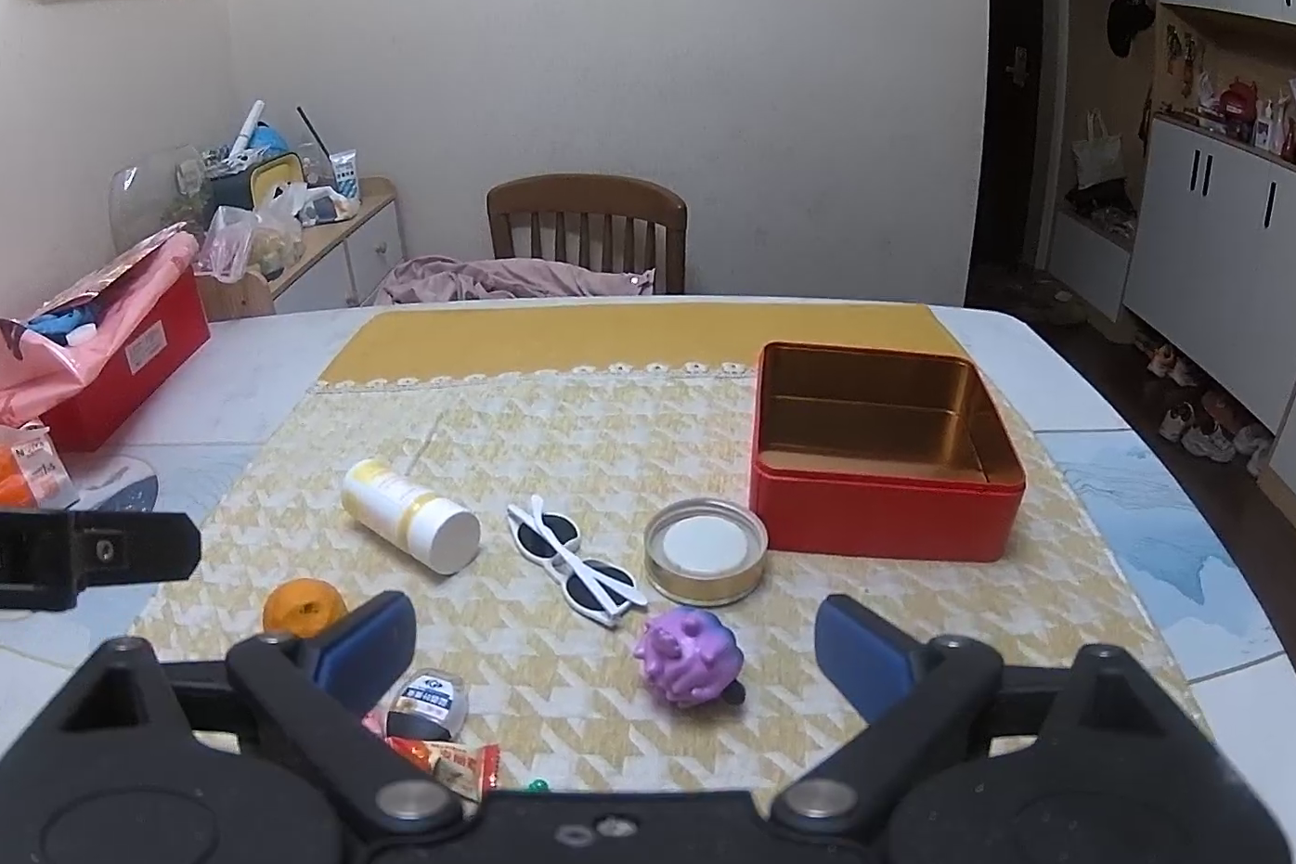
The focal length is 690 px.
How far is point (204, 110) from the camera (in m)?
1.111
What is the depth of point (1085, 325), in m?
2.468
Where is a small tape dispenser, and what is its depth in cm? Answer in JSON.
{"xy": [431, 704], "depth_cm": 33.4}
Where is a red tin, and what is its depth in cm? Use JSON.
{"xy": [886, 447], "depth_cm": 54.7}
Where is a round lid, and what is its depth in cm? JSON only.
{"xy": [706, 551], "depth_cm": 42.2}
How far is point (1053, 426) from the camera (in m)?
0.555
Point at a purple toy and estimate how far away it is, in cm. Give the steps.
Pixel: (688, 656)
Endpoints: (641, 674), (736, 639)
Size in the image = √((736 - 641)² + (674 - 639)²) = 101 px
True size ≈ 5.0 cm
Depth = focal length · true size / size in the image = 690 · 5.0 / 101 = 34.2 cm
